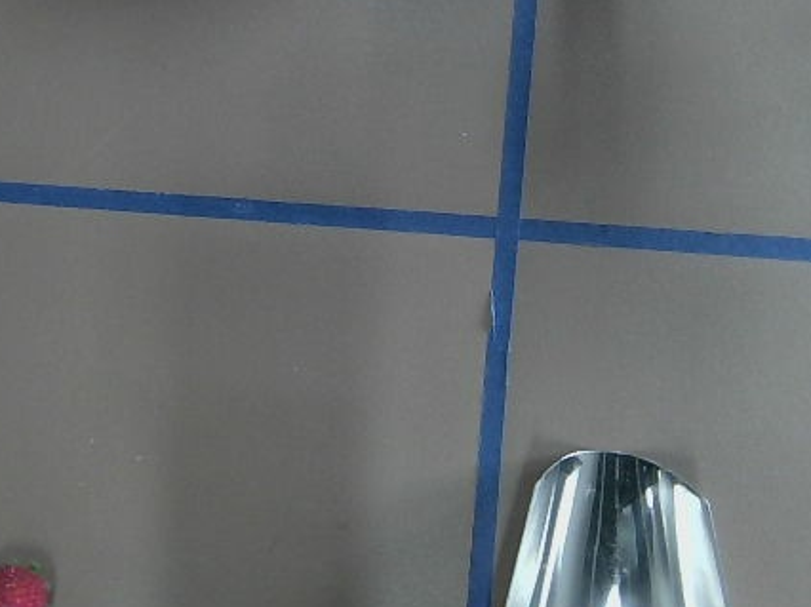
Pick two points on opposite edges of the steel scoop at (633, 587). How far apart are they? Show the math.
Physical size ≈ 8.6 cm
Opposite edges: (509, 587), (722, 587)
Apparent size = 722 − 509 = 213 px
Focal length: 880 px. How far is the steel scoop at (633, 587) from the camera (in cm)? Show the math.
Depth = focal length × physical size ÷ apparent size = 880 × 8.6 ÷ 213 = 35.5 cm
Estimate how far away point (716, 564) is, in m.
0.365
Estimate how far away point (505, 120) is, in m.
0.397
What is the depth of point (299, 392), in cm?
39.7
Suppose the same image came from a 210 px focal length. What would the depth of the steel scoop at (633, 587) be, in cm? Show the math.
Depth = focal length × physical size ÷ apparent size = 210 × 8.6 ÷ 213 = 8.5 cm
